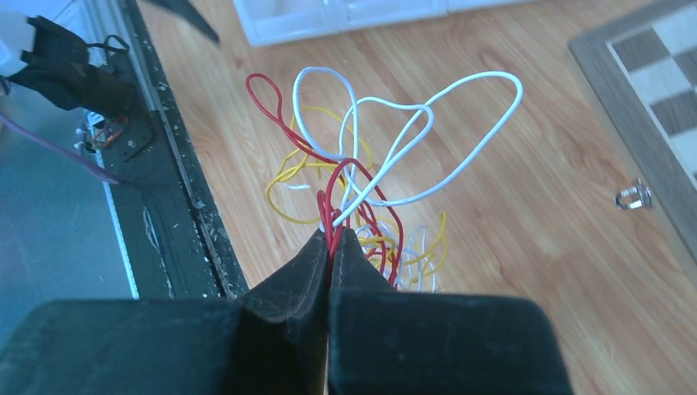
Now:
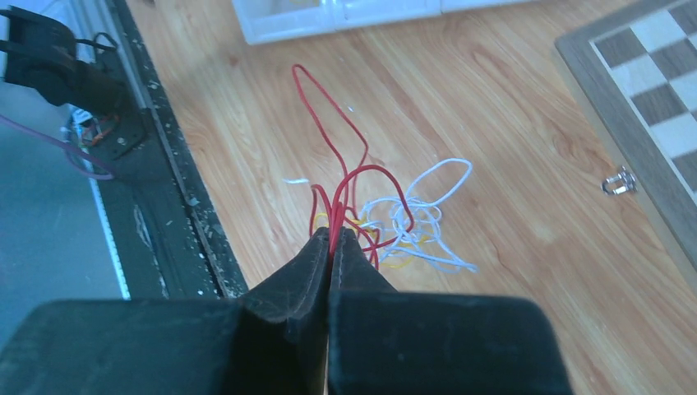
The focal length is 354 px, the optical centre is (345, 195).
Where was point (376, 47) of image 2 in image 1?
[381, 48]
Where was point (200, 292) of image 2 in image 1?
[205, 295]
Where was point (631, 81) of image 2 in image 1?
[651, 86]
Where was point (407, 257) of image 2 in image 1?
[407, 268]
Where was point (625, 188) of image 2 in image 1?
[641, 202]
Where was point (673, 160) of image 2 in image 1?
[694, 173]
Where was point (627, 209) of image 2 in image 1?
[642, 225]
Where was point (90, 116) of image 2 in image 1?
[102, 118]
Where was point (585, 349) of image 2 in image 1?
[591, 372]
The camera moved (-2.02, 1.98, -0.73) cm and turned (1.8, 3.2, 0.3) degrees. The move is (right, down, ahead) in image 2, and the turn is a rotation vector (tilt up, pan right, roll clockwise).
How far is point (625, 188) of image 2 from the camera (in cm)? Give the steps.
In image 1: (641, 202)
Lens distortion: small
Corrected for the turn = (641, 202) rotated by (-1.8, -3.2, -0.3) degrees = (609, 211)
Parallax in y = 211 - 188 = 23 px
Pixels from centre = 211 - 195 = 16 px
Depth = (focal length · move down - pixels from centre · move ahead) / parallax = (354 · 1.98 - 16 · (-0.73)) / 23 = (700.92 - (-11.68)) / 23 = 712.6 / 23 = 31.0 cm
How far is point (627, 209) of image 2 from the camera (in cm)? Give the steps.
In image 1: (642, 225)
Lens distortion: small
Corrected for the turn = (642, 225) rotated by (-1.8, -3.2, -0.3) degrees = (611, 233)
Parallax in y = 233 - 209 = 24 px
Pixels from centre = 233 - 195 = 38 px
Depth = (focal length · move down - pixels from centre · move ahead) / parallax = (354 · 1.98 - 38 · (-0.73)) / 24 = (700.92 - (-27.74)) / 24 = 728.66 / 24 = 30.4 cm
